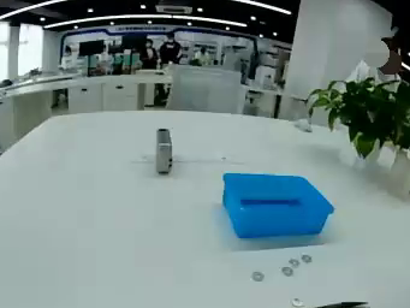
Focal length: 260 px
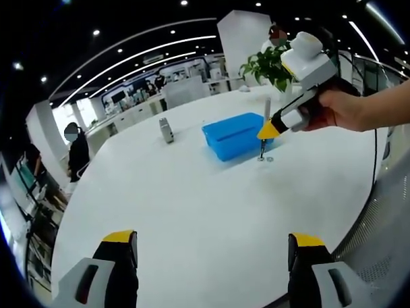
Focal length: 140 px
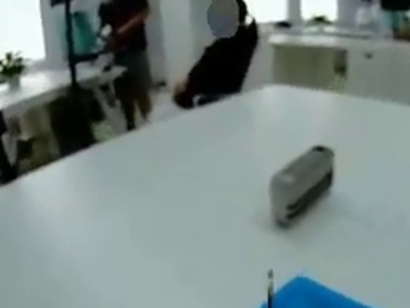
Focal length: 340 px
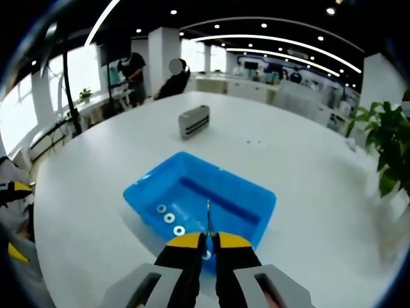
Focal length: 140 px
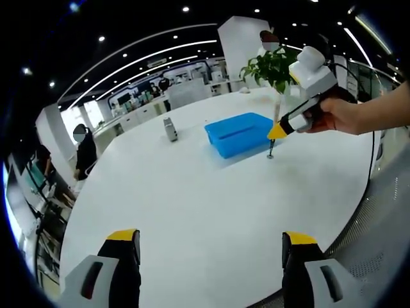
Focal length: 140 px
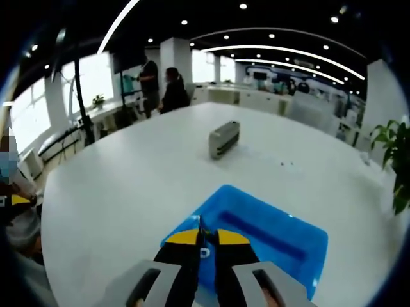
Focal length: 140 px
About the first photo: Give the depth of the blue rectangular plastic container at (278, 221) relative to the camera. About 36.3cm.
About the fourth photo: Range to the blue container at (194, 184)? About 23.9cm.
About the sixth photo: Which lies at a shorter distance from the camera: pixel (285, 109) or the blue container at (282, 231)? The blue container at (282, 231).
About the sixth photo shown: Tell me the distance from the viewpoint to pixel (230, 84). About 444.4cm.
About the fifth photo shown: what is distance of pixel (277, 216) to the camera About 18.3cm.
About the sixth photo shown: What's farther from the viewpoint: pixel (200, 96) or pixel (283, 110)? Pixel (200, 96).
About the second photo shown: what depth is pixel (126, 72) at About 398.2cm.
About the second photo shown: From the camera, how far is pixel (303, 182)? About 21.4cm.
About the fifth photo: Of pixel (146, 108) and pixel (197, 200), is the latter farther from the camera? No.
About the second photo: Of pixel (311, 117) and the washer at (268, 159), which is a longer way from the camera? The washer at (268, 159).
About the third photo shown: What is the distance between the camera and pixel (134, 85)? About 242.6cm.
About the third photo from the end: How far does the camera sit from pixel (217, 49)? About 461.6cm.
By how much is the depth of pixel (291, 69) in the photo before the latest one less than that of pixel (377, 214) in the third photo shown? 24.6cm.
